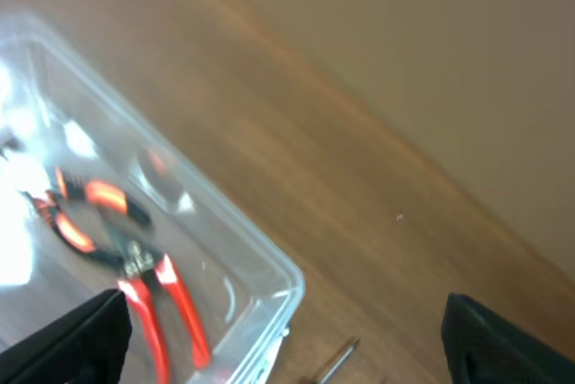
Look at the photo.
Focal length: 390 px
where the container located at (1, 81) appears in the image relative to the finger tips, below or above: Above.
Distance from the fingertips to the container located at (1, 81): 39 centimetres.
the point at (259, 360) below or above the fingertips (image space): Below.
